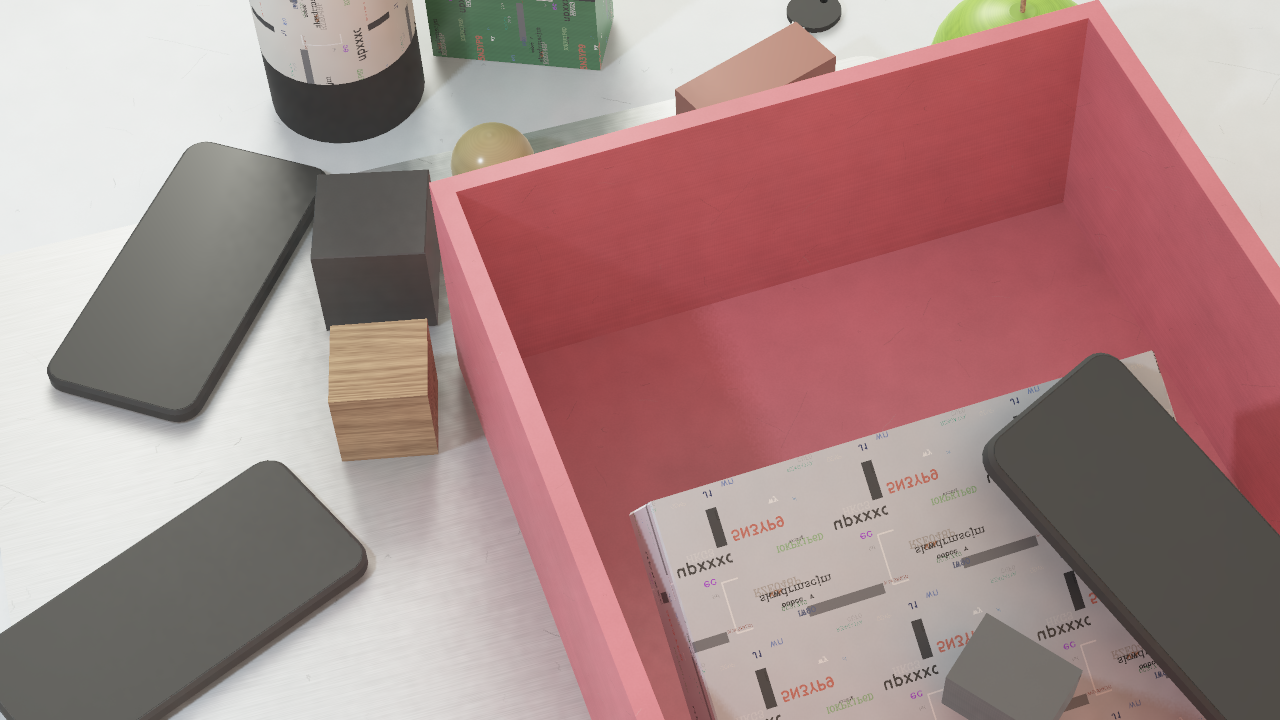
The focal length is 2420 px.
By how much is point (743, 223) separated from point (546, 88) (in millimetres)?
176

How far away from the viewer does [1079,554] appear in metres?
0.86

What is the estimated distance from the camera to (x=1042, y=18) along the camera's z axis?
3.399 feet

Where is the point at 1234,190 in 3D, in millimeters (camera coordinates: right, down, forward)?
(278, -79, 1132)

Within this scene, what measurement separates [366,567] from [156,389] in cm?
13.7

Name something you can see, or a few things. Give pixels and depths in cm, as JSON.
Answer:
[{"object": "block", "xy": [1008, 677], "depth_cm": 83.9}]

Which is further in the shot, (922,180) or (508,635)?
(922,180)

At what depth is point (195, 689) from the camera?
980 mm

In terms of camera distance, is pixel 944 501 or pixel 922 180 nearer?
pixel 944 501

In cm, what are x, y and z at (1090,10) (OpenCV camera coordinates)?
(19.3, -15.0, 103.8)

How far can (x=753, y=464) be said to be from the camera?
104.0 centimetres

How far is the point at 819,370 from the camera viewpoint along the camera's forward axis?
42.15 inches

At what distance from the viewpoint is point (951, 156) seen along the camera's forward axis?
1.07 meters

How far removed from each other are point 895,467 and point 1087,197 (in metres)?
0.26

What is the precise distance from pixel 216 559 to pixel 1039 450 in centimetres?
35.6

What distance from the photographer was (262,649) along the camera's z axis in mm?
996

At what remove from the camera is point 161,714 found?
975 millimetres

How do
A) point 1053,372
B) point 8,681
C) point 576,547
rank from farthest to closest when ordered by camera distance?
point 1053,372
point 8,681
point 576,547
